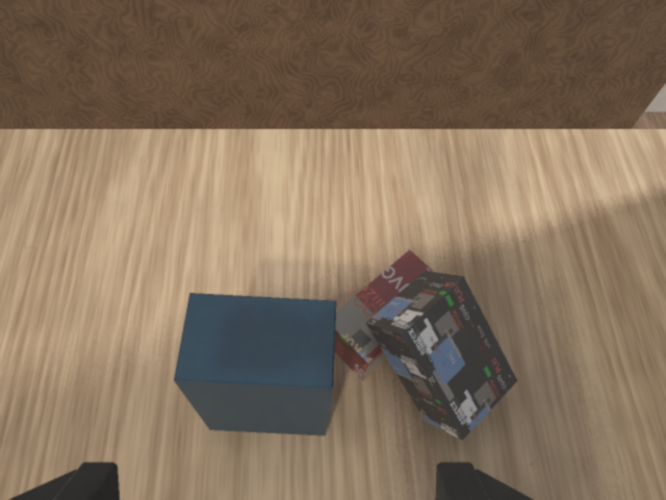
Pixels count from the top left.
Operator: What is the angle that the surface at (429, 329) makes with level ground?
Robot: 41 degrees
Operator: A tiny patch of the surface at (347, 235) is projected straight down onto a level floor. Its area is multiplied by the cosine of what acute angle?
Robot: 0 degrees
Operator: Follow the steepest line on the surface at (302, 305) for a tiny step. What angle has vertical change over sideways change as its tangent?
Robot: 1 degree
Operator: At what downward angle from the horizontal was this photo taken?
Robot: 61 degrees
